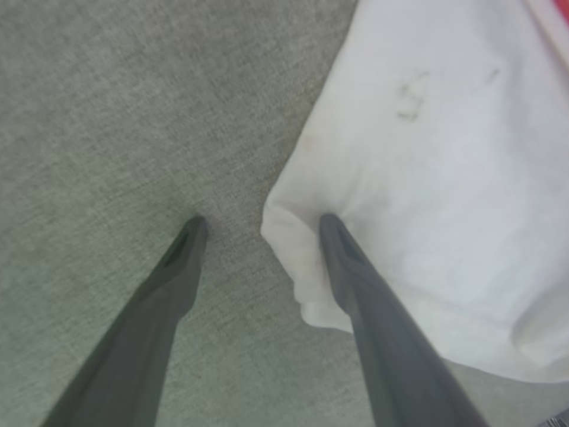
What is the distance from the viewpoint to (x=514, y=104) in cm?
8.1

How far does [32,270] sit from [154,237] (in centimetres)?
4.3

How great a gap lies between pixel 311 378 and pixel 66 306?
90mm

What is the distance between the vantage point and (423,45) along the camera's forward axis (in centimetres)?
7.5

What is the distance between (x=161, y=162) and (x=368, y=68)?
62mm

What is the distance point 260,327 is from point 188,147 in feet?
0.209

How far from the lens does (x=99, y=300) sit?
9.3 cm

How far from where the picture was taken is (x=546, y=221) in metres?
0.097

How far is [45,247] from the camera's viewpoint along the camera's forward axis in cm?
8.6

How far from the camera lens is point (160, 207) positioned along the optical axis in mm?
83

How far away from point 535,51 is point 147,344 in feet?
0.408

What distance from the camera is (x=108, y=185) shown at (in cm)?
8.1

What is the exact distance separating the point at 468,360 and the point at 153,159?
0.140m

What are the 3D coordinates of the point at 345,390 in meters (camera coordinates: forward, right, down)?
(0.114, 0.024, 0.069)

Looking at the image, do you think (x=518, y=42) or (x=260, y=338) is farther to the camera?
(x=260, y=338)

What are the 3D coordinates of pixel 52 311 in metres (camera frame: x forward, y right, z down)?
(0.094, -0.078, 0.033)

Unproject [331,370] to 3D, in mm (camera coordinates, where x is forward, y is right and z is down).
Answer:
(109, 18, 59)

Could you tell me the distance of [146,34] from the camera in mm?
69

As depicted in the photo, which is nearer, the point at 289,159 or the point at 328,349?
the point at 289,159

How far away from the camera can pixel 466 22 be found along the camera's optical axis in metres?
0.075

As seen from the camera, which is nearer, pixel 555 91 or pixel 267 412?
pixel 555 91
